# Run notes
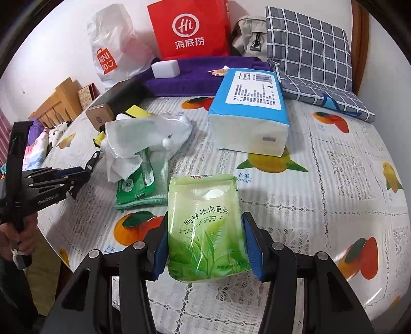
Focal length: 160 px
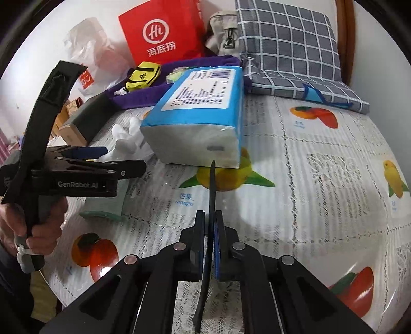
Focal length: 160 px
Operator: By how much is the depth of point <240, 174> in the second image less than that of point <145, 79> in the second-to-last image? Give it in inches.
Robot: 9 inches.
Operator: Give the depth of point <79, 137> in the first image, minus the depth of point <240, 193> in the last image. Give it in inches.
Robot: 6 inches.
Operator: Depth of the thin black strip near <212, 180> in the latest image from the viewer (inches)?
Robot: 6 inches.
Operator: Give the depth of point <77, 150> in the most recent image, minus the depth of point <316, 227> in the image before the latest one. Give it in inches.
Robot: 1 inch.
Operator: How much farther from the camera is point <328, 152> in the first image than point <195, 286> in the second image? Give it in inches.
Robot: 3 inches.
